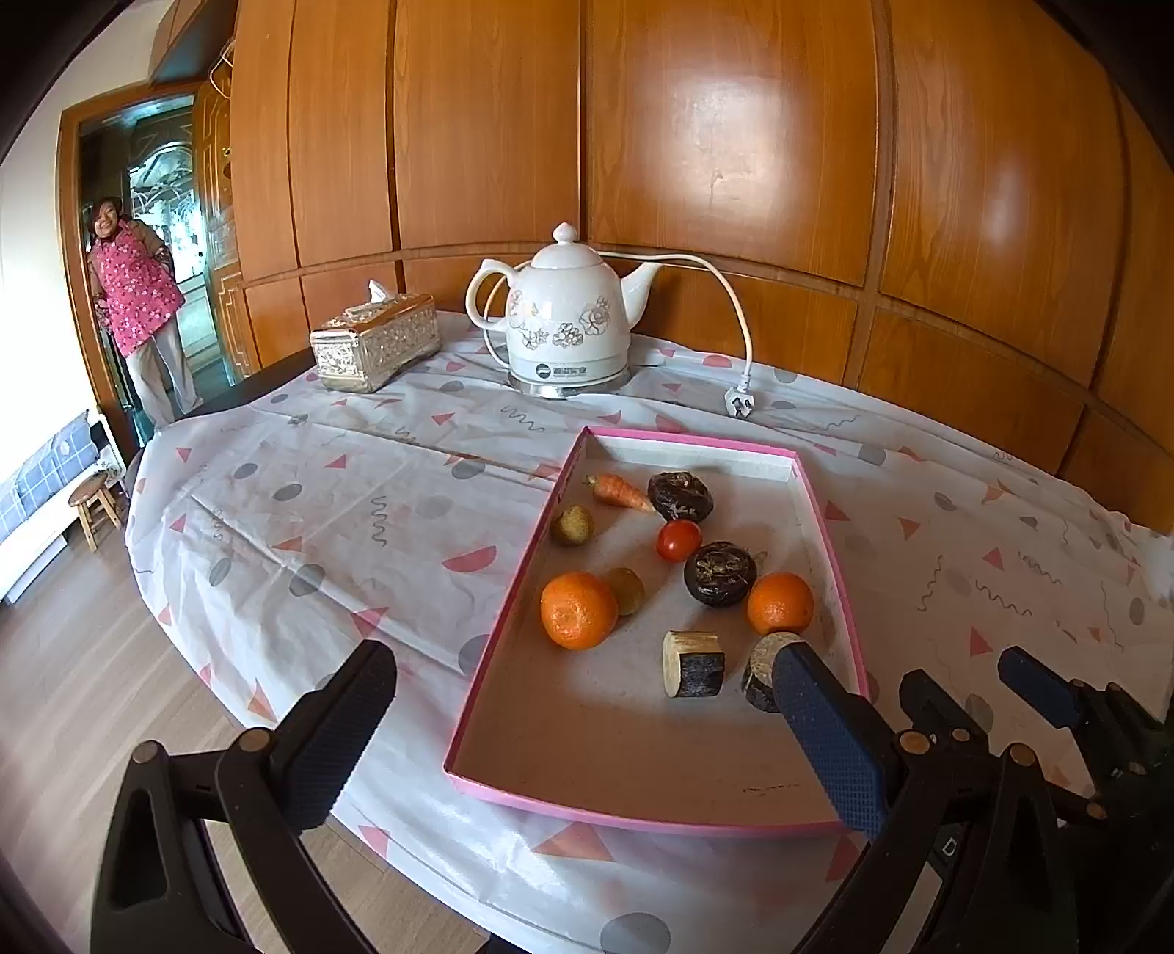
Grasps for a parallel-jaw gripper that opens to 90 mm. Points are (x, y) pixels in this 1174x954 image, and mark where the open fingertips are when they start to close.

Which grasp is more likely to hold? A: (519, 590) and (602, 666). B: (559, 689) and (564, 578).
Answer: B

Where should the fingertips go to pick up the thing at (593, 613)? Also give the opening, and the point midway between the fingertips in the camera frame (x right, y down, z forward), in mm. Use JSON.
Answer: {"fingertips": [[528, 653], [622, 600]], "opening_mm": 63, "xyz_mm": [-3, 62, 239]}

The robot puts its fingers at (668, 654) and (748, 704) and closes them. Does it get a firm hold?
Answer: No

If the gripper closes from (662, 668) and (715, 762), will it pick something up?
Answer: No

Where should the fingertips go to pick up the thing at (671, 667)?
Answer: [[643, 677], [732, 670]]

